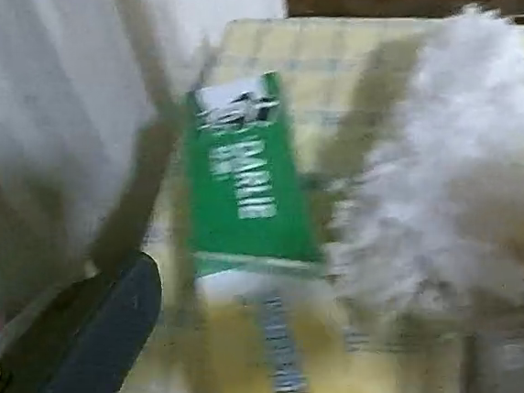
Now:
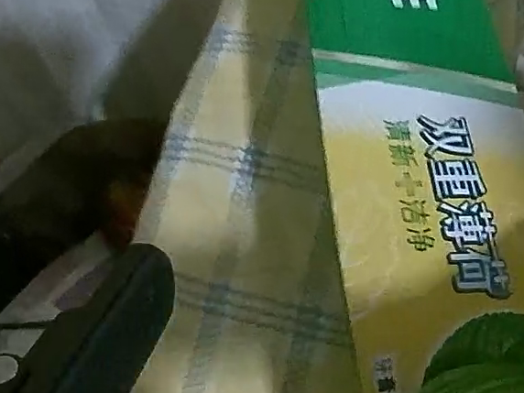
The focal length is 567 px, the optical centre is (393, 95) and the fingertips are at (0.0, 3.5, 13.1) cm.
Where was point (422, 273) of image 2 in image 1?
[256, 382]
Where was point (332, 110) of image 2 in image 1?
[205, 289]
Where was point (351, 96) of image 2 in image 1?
[214, 281]
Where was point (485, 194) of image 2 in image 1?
[294, 336]
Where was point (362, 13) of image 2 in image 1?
[222, 224]
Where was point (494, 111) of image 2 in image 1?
[303, 284]
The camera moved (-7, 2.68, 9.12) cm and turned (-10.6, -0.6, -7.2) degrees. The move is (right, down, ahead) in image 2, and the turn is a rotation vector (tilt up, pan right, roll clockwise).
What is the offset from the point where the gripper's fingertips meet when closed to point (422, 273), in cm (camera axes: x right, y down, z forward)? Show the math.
In image 1: (256, 382)
Lens distortion: too large to triangulate
Estimated depth ≈ 12.5 cm
Right of the camera ≈ 0.7 cm
Down from the camera ≈ 4.1 cm
Offset = (right, down, depth) − fingertips = (0.7, 4.1, 12.5) − (0.0, 3.5, 13.1) = (0.7, 0.6, -0.6) cm
Would closing now pinch that exact spot? yes
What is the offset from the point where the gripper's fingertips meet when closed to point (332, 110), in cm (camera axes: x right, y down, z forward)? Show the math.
In image 1: (205, 289)
Lens distortion: too large to triangulate
Estimated depth ≈ 14.6 cm
Right of the camera = (x − centre x) × depth / focal length = (332 − 393) × 14.6 / 567 = -1.6 cm
Down from the camera = (y − centre y) × depth / focal length = (110 − 95) × 14.6 / 567 = 0.4 cm
Offset = (right, down, depth) − fingertips = (-1.6, 0.4, 14.6) − (0.0, 3.5, 13.1) = (-1.6, -3.1, 1.5) cm
Would closing now pinch that exact spot? no
